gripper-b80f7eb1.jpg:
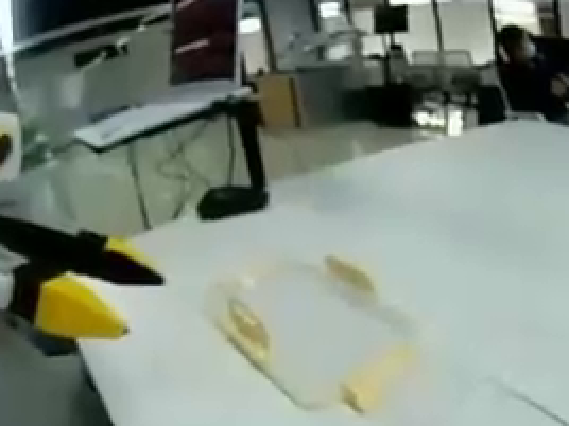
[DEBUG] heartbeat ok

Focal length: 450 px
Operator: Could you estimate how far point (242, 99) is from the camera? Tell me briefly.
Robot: I'd estimate 0.712 m.
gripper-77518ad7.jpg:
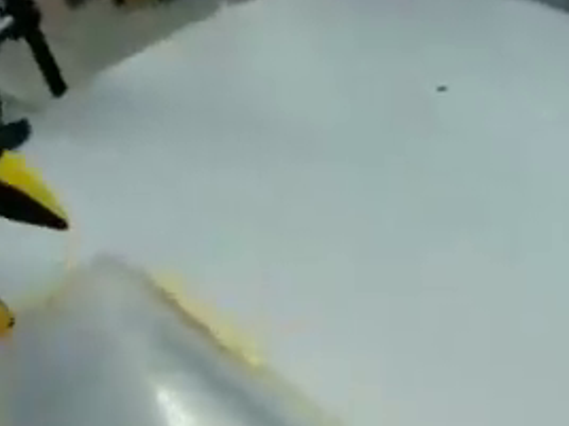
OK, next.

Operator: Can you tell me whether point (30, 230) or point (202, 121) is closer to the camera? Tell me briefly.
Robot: Point (30, 230), it seems.
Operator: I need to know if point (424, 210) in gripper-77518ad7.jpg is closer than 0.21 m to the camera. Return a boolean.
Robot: False
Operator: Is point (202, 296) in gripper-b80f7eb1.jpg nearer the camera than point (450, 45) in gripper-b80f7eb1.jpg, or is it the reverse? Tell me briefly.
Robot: It's point (202, 296) in gripper-b80f7eb1.jpg.
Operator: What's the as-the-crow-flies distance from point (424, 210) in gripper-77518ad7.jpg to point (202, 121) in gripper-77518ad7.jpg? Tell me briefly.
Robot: Around 0.248 m, point to point.
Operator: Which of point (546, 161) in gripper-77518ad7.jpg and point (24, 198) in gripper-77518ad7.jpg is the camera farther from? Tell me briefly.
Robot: The farther one is point (546, 161) in gripper-77518ad7.jpg.
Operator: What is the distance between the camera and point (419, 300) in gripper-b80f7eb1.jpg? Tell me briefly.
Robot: About 0.350 m.
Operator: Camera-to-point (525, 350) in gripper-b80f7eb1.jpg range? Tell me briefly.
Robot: It's roughly 0.272 m from the lens.
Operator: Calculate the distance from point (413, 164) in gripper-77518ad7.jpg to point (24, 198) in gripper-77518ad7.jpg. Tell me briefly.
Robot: Roughly 0.280 m in a straight line.
